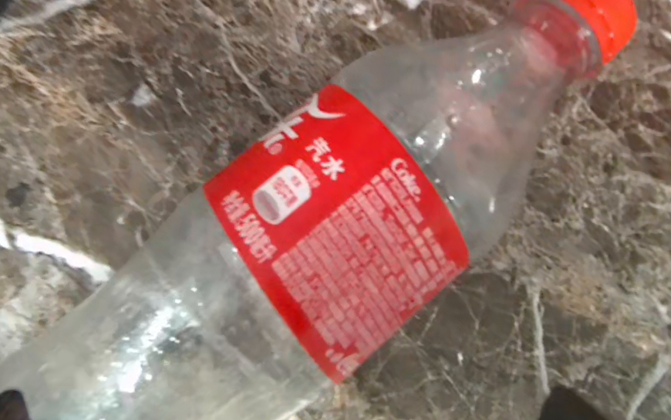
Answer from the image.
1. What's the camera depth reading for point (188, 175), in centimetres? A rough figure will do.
18 centimeters
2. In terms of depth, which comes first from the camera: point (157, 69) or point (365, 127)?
Point (365, 127)
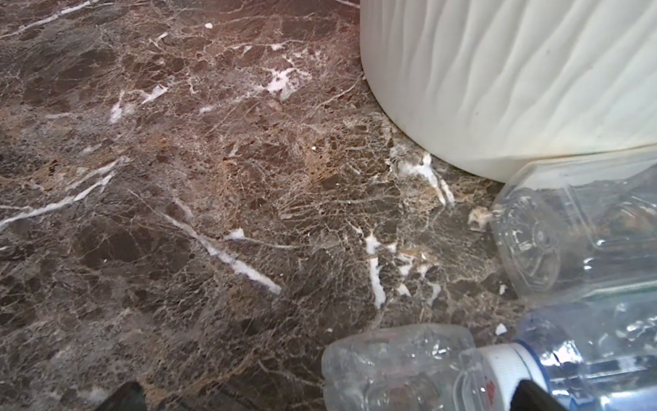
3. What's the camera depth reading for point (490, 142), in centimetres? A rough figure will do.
20 centimeters
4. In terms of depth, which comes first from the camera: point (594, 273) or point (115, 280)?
Point (594, 273)
